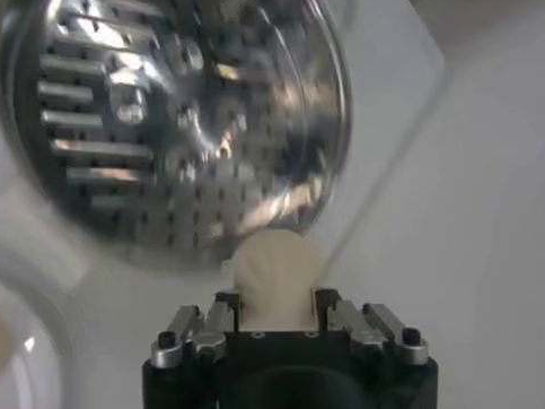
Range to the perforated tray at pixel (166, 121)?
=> 355mm.
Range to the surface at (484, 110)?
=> 655mm.
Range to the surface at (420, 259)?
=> 607mm.
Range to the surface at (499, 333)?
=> 617mm.
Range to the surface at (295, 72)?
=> 398mm.
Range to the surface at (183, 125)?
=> 362mm.
